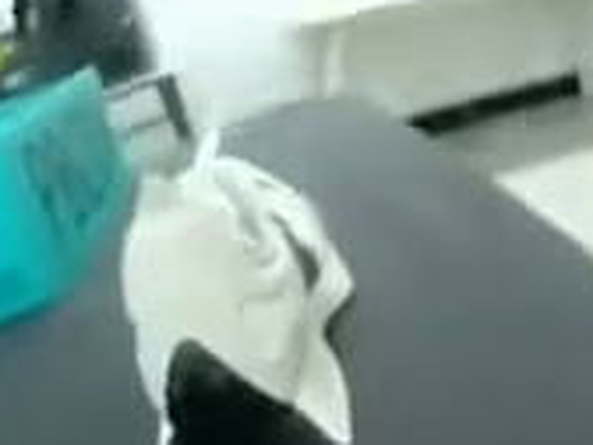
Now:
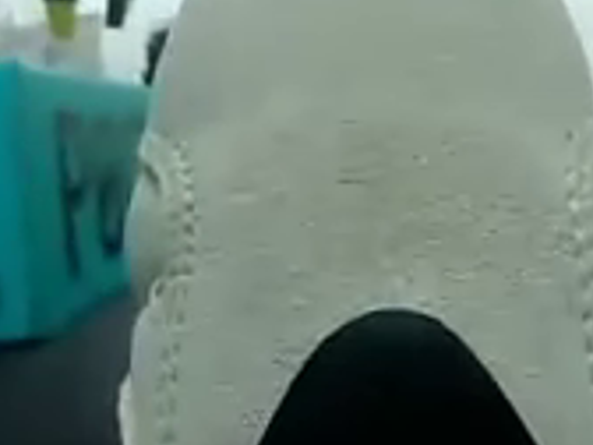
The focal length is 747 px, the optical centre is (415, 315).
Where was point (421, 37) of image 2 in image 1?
[216, 230]
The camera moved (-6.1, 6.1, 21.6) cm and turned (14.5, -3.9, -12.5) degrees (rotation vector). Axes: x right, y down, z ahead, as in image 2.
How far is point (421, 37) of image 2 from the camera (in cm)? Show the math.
Same point in image 1: (216, 230)
Lens distortion: too large to triangulate
Estimated depth ≈ 8.8 cm
